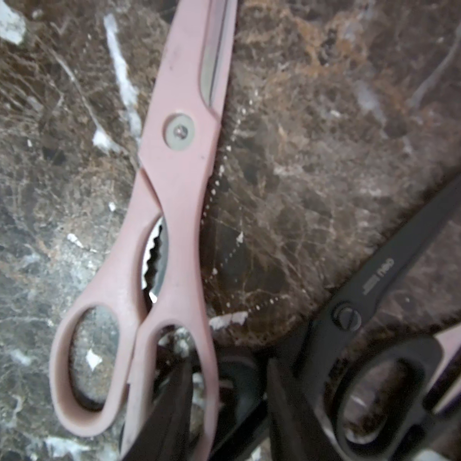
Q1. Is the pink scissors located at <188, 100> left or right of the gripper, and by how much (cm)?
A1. left by 1.3cm

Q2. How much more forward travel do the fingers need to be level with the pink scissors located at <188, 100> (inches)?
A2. approximately 1.3in

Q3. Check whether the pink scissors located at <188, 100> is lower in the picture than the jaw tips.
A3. no

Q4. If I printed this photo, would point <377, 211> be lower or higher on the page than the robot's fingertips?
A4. higher

